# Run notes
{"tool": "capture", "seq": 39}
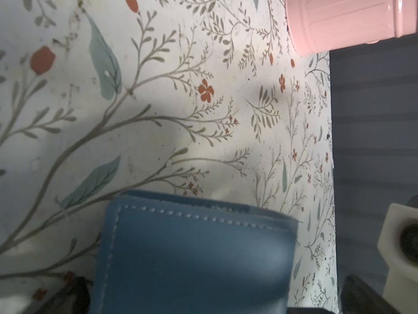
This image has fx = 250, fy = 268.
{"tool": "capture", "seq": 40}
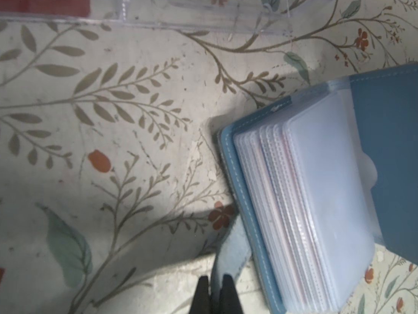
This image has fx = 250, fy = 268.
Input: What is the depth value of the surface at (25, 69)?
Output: The camera is 9.0 cm from the surface at (25, 69).
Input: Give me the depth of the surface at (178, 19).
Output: Depth: 11.5 cm.
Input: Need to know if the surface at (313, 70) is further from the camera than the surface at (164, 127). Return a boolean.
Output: True
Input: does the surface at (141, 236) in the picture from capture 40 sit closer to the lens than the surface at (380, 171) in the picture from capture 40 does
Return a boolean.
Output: True
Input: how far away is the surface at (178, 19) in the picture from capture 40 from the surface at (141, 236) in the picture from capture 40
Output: Close to 9.2 cm.
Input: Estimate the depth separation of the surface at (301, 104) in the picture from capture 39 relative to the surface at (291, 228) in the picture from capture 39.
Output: by 21.0 cm
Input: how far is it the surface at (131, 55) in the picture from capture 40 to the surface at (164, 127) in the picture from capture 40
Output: I get 3.1 cm.
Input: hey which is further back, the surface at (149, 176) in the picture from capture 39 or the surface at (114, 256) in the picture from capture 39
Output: That would be the surface at (149, 176) in the picture from capture 39.
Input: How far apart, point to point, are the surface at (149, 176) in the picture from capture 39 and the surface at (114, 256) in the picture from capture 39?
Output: Around 5.1 cm.
